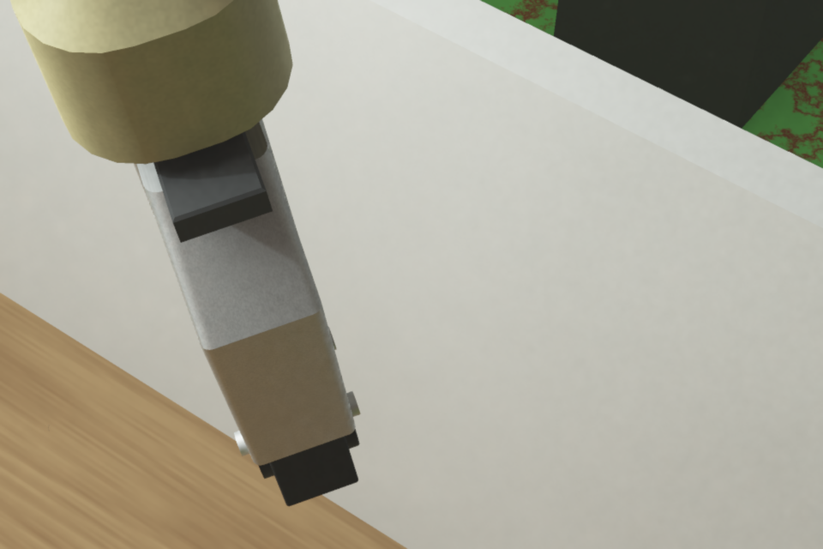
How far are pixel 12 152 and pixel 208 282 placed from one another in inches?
18.10

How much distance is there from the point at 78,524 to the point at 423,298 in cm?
19.2

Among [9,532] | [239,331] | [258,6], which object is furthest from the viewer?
[9,532]

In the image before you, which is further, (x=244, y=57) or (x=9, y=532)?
(x=9, y=532)

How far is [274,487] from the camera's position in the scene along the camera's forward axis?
74.4 cm

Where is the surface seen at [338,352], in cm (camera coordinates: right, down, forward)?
(-2.6, 2.8, 67.3)

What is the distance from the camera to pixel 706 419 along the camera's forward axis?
571mm

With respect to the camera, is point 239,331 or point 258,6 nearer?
point 258,6

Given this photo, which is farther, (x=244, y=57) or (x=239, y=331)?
(x=239, y=331)

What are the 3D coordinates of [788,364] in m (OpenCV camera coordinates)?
(0.106, 0.025, 0.534)

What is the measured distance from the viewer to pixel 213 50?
0.258 m

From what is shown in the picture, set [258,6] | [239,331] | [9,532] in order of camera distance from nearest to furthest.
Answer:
[258,6] < [239,331] < [9,532]

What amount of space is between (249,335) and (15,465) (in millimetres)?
481

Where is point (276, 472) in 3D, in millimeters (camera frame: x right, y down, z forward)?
(-26, 39, 370)

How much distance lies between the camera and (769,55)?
185.3 centimetres

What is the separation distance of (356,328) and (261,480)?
11.7 cm

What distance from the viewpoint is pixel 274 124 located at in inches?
24.11

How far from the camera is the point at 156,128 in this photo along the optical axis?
0.266 metres

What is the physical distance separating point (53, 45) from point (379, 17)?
0.301m

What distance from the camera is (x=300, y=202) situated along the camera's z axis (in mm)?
630

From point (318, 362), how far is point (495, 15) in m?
0.258

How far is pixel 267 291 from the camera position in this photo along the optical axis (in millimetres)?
287

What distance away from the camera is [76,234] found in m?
0.735
